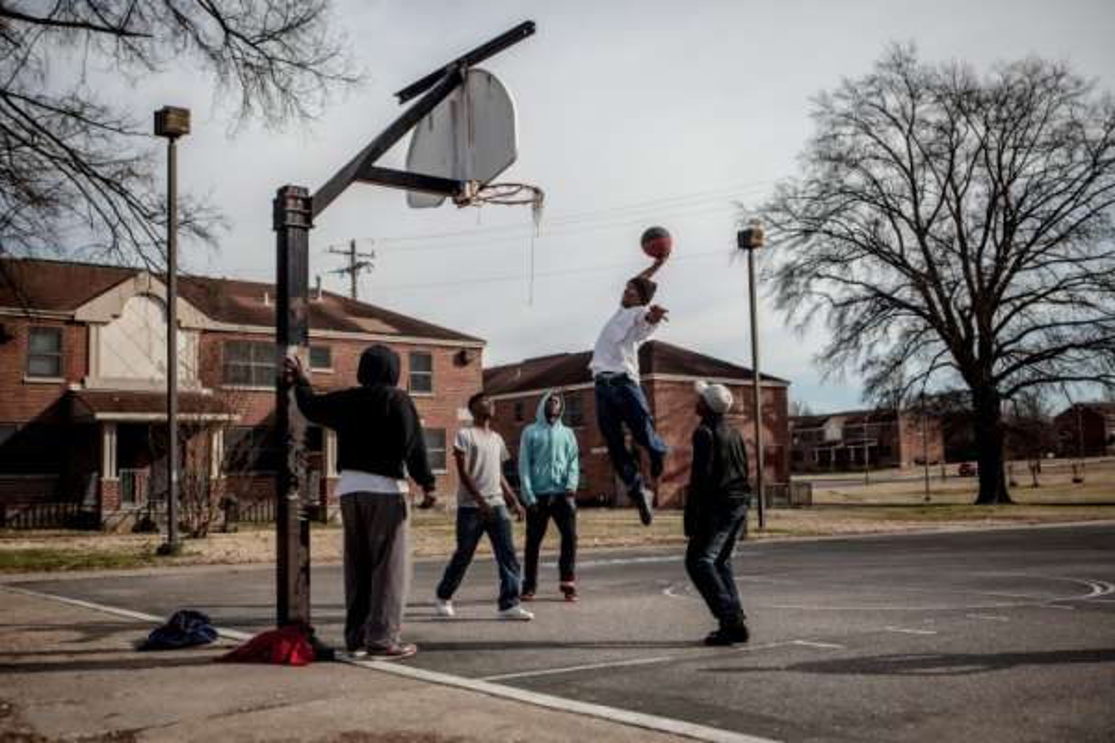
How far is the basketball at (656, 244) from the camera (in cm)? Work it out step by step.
Edges: (655, 225), (655, 259)
Real span ~ 22.5 cm
Apparent span = 259 - 225 = 34 px
Focal length ~ 1060 px
Distance from the camera = focal length * real span / apparent span = 1060 * 22.5 / 34 = 701.5 cm
